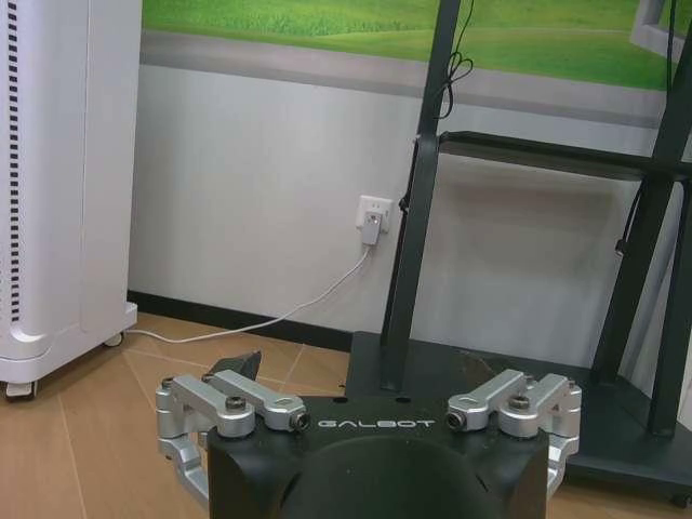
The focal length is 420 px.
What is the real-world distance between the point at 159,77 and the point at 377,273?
782 millimetres

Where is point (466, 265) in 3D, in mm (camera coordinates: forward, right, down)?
(1116, 332, 8)

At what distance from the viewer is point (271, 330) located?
120.8 cm

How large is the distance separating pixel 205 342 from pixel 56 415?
1.336 ft

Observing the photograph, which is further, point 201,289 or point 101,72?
point 201,289

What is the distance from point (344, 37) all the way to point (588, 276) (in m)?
0.87

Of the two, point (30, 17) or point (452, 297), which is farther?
point (452, 297)

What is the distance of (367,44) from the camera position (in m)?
1.04

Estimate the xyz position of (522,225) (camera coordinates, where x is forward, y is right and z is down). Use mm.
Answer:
(1079, 465, -95)

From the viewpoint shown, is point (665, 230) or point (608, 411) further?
point (665, 230)

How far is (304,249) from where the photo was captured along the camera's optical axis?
1.16 m

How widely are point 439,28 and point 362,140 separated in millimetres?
308

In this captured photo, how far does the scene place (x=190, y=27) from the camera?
108.7 centimetres

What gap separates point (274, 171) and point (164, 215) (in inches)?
13.48

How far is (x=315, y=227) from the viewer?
1147mm

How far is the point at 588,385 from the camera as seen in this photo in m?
0.99

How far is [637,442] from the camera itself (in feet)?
2.56

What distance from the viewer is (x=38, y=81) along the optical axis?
25.16 inches

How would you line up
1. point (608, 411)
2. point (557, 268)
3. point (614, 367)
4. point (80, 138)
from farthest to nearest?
point (557, 268) → point (614, 367) → point (608, 411) → point (80, 138)

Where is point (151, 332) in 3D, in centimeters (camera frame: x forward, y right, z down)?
(112.5, -50.1, 18.7)

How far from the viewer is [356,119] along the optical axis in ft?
3.55

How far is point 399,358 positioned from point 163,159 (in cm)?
83.3

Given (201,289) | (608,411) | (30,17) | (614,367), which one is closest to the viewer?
(30,17)
